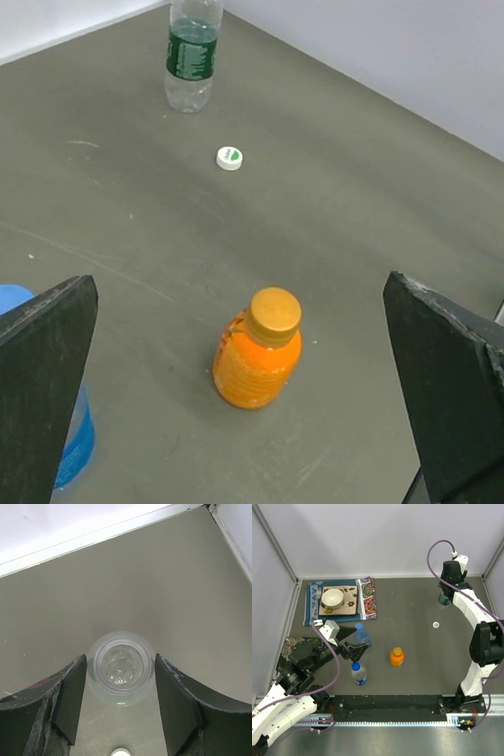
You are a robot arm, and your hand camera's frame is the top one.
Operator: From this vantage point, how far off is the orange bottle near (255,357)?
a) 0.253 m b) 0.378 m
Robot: b) 0.378 m
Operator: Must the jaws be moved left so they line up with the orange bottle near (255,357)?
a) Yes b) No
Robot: b) No
